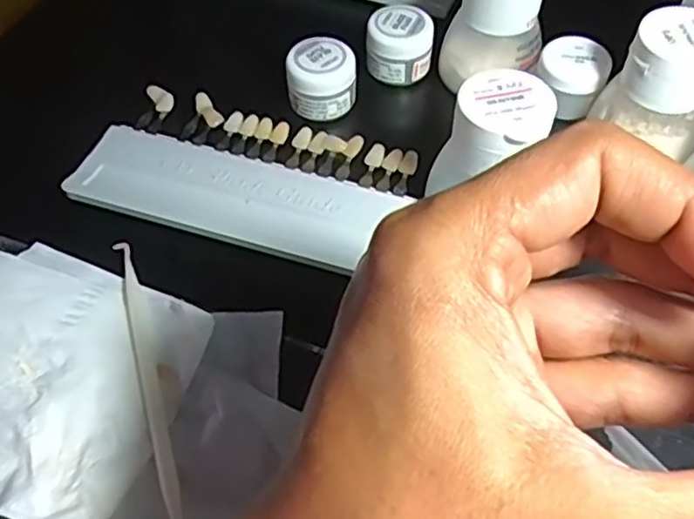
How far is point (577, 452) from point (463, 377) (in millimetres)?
23

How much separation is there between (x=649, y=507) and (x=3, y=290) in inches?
9.46

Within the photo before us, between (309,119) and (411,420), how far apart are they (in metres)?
0.236

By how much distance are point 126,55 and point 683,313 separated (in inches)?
15.48

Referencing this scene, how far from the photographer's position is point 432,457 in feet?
0.399

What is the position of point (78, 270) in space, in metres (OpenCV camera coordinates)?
(-0.109, 0.004, 0.283)

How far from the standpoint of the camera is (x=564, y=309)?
16.7cm

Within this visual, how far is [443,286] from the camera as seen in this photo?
0.429 feet

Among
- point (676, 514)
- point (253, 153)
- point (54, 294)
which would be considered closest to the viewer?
point (676, 514)

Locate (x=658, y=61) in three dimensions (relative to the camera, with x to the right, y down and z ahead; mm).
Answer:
(127, -81, 283)

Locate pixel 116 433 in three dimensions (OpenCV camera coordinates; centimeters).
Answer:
(-7.9, 5.9, 23.7)

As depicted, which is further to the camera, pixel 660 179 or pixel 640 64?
pixel 640 64

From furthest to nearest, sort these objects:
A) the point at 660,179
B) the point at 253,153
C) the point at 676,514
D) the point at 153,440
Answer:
the point at 253,153 > the point at 153,440 > the point at 660,179 > the point at 676,514

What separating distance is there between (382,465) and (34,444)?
0.152 metres

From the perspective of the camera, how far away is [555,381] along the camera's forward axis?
171 millimetres

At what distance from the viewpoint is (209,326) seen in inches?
10.39

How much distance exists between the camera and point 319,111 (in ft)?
1.101

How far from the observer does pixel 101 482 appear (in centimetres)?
22.6

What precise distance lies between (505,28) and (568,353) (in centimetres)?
20.4

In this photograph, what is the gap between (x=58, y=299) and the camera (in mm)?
266

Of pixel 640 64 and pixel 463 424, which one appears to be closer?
pixel 463 424

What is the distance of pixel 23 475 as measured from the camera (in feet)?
0.724

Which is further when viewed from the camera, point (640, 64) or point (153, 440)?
point (640, 64)
